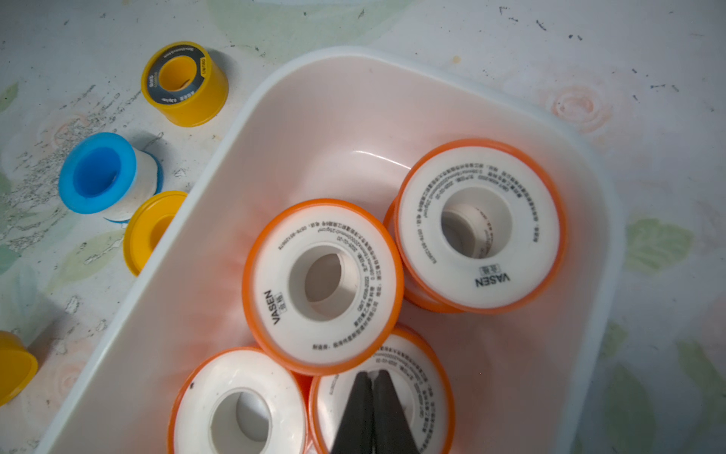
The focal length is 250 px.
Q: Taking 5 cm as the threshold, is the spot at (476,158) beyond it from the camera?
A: Yes.
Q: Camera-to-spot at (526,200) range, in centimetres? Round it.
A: I'd say 11 cm.
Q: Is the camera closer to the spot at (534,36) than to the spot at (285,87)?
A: No.
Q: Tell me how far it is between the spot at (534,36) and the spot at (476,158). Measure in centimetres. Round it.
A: Just about 15 cm.
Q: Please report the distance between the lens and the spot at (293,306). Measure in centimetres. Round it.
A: Estimated at 11 cm.
